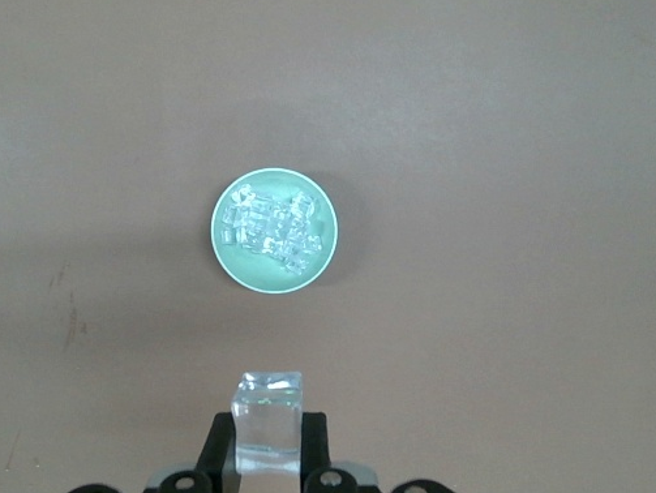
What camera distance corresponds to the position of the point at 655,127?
0.595 meters

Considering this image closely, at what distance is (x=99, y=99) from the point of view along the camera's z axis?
21.63 inches

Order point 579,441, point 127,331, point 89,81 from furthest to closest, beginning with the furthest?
1. point 579,441
2. point 127,331
3. point 89,81

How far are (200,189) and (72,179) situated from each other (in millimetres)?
146

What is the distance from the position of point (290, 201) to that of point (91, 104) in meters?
0.246

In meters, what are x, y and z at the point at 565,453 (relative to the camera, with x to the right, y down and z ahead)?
(0.305, 0.266, 0.655)

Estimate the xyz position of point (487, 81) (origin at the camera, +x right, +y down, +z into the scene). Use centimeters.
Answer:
(17.7, -18.4, 57.4)

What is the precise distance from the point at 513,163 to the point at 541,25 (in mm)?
152

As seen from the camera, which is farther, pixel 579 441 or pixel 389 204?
pixel 579 441

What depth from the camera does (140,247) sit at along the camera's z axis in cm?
57.8

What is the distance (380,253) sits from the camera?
598 millimetres

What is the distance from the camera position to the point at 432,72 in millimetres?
569

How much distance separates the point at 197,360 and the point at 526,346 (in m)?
0.403

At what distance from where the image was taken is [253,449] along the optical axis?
0.148m

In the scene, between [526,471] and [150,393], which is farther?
[526,471]

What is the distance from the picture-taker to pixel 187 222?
577mm

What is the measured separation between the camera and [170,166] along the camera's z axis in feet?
1.857
